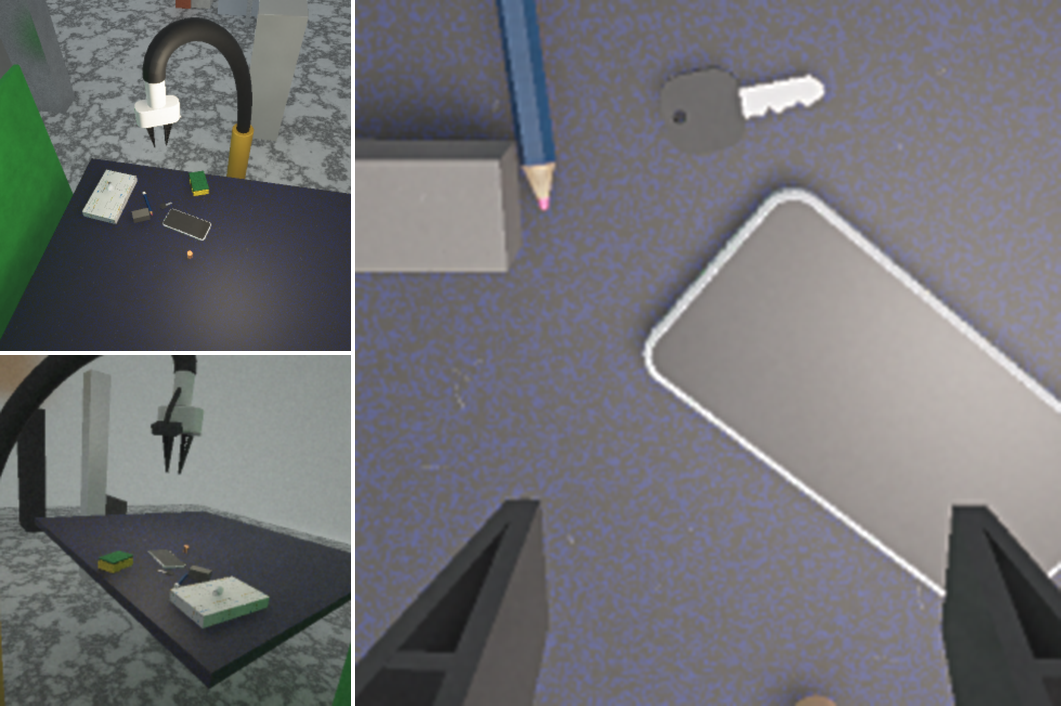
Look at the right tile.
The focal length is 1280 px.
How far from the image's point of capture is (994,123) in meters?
0.370

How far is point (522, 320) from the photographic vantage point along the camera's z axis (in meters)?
0.396

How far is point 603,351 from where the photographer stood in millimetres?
399

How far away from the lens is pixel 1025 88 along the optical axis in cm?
36.6

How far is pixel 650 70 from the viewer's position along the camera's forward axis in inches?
14.46
